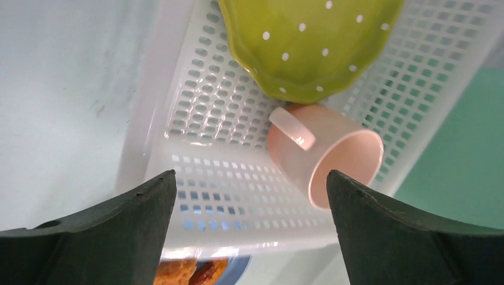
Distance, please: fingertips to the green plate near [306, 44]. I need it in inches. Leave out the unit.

6.1

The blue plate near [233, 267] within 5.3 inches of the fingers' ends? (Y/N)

N

